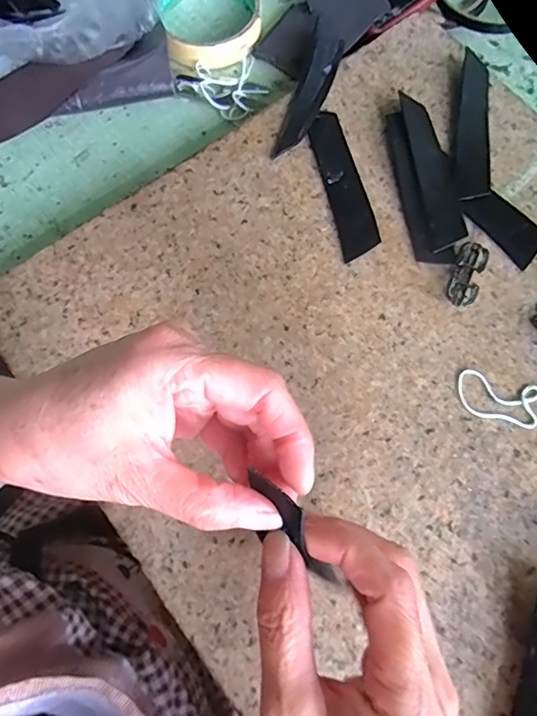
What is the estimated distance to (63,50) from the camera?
36.7cm

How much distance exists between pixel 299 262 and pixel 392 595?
21.6 cm

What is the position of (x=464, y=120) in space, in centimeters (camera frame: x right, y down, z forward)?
(13.9, -16.9, 36.7)

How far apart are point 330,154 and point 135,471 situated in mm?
266

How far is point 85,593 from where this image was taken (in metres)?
0.37

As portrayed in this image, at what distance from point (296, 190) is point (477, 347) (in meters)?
0.16

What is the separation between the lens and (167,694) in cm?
33.4

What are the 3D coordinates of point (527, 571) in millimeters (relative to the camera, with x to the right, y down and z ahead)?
(140, 116, 280)

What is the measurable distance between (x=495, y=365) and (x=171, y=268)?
0.21 metres

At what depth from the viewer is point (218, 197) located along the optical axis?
347mm

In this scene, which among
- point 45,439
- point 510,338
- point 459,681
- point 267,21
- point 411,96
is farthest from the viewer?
point 267,21

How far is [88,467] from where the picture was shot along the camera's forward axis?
0.18m

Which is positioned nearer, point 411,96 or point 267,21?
point 411,96

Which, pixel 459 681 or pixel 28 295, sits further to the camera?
pixel 28 295

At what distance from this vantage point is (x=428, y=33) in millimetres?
395

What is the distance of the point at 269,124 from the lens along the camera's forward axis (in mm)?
366

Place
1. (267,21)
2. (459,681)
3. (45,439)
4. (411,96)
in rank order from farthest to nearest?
(267,21), (411,96), (459,681), (45,439)

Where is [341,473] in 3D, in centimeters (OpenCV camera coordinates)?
(4.1, 6.6, 29.5)

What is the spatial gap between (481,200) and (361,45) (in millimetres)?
157

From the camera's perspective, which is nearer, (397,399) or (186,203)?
(397,399)

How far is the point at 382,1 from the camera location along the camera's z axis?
0.40m

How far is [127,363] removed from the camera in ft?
0.57

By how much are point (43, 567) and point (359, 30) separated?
46.8cm
